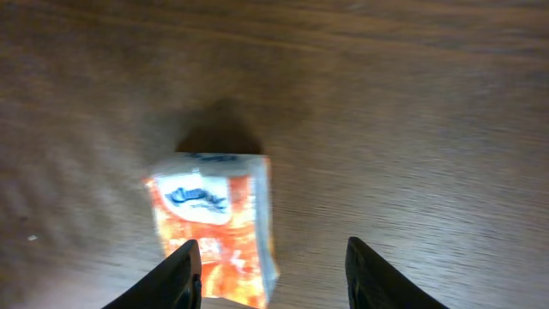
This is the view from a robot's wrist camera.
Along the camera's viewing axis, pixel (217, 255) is 13cm out.
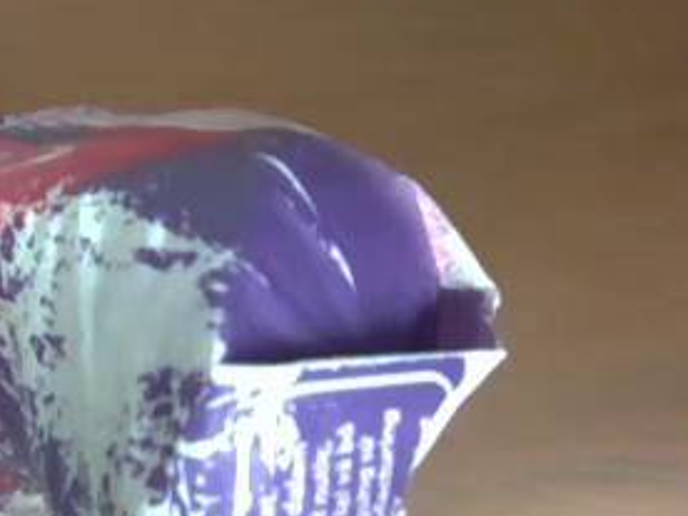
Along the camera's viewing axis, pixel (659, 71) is 39cm out.
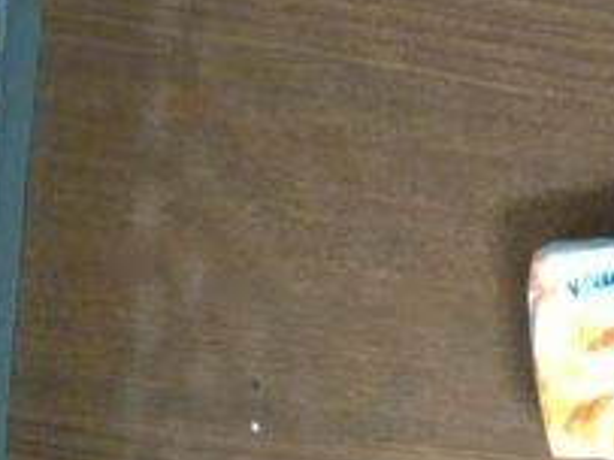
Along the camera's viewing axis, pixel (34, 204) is 41cm out.
